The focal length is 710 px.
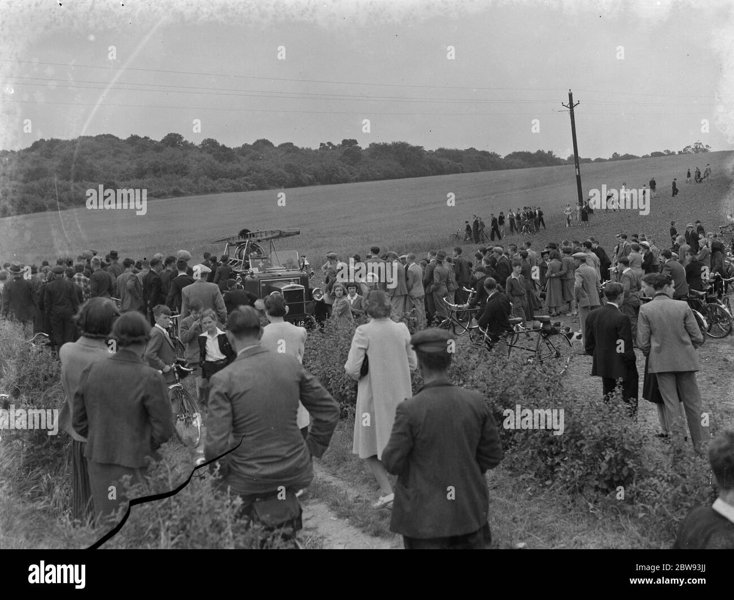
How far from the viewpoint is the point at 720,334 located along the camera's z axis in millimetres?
13477

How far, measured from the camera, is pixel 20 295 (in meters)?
13.5

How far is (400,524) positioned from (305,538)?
5.80ft

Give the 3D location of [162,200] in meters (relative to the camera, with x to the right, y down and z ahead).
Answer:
(-11.79, -5.77, 41.22)

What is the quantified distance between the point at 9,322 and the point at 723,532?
13.3 m

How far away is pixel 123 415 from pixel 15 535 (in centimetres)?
148

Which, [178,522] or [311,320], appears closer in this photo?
[178,522]

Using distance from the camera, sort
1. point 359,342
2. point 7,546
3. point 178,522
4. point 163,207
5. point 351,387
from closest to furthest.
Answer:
1. point 178,522
2. point 7,546
3. point 359,342
4. point 351,387
5. point 163,207

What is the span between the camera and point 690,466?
5.60 metres

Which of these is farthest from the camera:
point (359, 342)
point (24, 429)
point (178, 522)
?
point (24, 429)

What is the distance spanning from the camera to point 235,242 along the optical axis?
57.8ft

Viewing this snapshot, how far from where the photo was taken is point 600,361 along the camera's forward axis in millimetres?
7883

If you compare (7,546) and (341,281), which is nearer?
(7,546)

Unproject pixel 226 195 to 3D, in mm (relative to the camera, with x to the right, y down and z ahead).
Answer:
(-8349, -6249, 42469)

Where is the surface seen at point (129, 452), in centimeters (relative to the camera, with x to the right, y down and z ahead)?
(-139, 89, 418)

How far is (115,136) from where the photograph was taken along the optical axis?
38.1 meters

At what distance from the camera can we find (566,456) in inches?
254

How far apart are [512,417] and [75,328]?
870cm

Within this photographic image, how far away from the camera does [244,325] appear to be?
13.3ft

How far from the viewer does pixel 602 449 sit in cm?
623

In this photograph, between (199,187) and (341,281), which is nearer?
(341,281)

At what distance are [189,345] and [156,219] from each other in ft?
110

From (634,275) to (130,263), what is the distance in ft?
31.9
